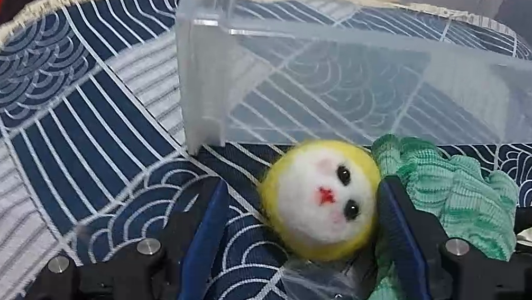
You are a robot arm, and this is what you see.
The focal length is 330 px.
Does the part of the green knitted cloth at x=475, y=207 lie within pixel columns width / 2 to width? yes
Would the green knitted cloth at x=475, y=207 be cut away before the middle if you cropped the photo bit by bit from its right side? yes
